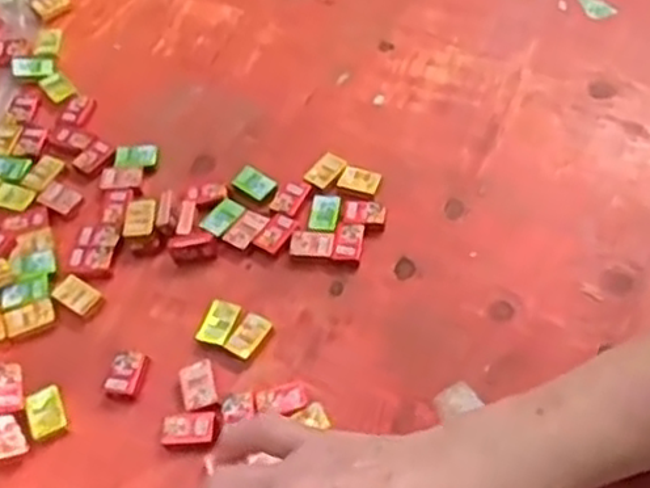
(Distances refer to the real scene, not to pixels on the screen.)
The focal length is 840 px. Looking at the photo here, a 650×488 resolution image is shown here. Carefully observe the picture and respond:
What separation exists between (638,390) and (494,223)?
17.4 centimetres

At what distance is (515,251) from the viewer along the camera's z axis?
49.2cm

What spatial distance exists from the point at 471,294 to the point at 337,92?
18.4 centimetres

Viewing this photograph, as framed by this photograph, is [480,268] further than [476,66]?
No

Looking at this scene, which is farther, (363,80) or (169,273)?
(363,80)

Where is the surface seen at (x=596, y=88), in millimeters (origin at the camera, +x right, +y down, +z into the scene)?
(187, -107, 559)

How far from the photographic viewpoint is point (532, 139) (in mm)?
540

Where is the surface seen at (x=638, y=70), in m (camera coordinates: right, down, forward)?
(0.219, -0.122, 0.563)

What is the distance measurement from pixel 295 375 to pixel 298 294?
51 mm

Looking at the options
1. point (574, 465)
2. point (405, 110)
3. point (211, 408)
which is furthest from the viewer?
point (405, 110)

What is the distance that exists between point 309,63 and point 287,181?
112mm

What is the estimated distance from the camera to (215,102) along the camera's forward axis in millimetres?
587

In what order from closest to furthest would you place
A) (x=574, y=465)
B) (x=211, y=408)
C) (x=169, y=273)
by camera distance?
1. (x=574, y=465)
2. (x=211, y=408)
3. (x=169, y=273)

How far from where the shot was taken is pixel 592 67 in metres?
0.568

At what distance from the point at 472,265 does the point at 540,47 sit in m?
0.189

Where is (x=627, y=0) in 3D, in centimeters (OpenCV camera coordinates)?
(22.5, -18.2, 60.2)

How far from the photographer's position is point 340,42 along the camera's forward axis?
609mm

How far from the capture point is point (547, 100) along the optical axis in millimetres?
559

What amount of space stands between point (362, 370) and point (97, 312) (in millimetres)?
156

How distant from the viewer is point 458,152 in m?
0.538

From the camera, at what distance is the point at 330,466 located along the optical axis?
14.33 inches

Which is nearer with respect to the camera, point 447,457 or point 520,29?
point 447,457

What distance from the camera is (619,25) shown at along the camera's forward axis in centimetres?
58.6
